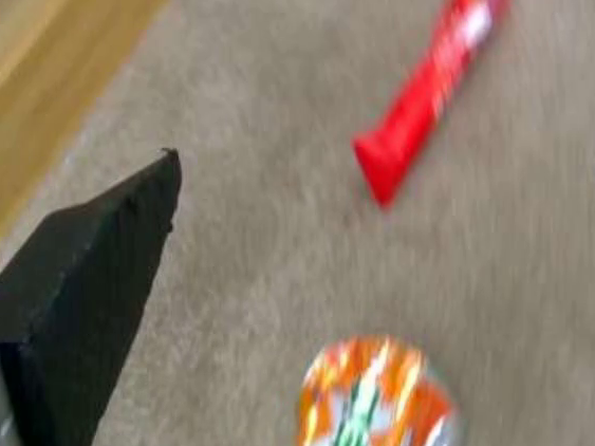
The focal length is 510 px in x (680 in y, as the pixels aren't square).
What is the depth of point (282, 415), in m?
0.386
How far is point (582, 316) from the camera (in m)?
0.343
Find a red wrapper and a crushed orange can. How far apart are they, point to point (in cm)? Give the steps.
Red wrapper: at (387, 150), depth ≈ 42.2 cm
Crushed orange can: at (379, 435), depth ≈ 30.8 cm
Offset across the image ≈ 13.4 cm
Depth offset = 42.2 - 30.8 = 11.4 cm
Distance = √(offset across the image² + depth offset²) = √(13.4² + 11.4²) = 17.6 cm
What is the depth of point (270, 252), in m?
0.458
